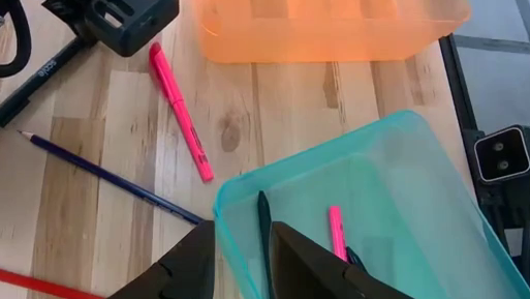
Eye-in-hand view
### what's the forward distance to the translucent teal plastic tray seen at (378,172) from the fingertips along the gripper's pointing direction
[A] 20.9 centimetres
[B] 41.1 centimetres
A

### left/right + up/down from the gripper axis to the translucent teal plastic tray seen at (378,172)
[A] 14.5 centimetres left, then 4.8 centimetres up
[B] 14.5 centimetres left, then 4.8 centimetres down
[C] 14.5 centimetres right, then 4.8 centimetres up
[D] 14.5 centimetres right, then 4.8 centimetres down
D

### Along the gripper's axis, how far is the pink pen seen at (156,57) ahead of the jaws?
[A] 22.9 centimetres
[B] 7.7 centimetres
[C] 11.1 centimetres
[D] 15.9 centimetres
A

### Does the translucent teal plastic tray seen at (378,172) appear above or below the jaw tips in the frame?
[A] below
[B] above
B

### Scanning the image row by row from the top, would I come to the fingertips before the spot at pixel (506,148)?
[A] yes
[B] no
B

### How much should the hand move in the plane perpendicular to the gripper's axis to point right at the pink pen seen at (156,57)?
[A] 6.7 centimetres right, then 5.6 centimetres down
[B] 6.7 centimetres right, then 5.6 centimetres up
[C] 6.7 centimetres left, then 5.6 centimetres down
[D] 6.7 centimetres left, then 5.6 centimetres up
D

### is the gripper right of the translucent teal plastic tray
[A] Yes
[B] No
B

